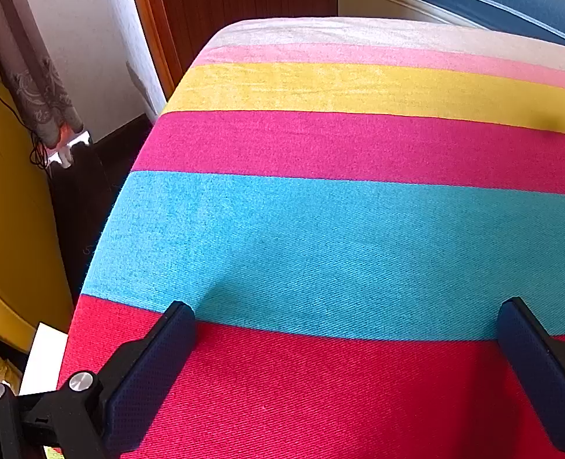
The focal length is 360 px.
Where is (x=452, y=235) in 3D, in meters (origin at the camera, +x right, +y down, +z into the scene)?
(0.062, 0.003, 0.122)

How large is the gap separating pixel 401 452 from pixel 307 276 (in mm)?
66

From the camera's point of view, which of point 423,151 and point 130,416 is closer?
point 130,416

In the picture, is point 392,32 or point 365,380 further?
point 392,32

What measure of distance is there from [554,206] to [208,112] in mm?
170

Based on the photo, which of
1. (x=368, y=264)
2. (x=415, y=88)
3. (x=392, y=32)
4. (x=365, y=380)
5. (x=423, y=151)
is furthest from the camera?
(x=392, y=32)

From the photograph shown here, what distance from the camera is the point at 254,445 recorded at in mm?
93

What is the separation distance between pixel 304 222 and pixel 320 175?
0.023 metres

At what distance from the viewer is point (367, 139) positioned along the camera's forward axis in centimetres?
15.2

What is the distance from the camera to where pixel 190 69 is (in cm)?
20.0

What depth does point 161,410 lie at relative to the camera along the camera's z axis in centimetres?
10.2

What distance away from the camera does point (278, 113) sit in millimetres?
168

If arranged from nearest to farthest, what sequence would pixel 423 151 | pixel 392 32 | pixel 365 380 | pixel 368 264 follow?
1. pixel 365 380
2. pixel 368 264
3. pixel 423 151
4. pixel 392 32

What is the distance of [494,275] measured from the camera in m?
0.110

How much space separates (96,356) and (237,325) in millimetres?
57

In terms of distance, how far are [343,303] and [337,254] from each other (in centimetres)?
1.9

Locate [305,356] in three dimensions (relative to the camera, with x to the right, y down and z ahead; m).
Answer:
(0.006, 0.040, 0.108)

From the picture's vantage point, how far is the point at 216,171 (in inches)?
6.12

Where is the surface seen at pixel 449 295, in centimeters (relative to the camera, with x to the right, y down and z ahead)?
(5.5, 2.3, 11.0)

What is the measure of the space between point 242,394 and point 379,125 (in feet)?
0.411

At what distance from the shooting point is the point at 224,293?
0.124m

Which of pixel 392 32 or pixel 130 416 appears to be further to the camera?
pixel 392 32

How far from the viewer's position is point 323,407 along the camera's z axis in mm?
98
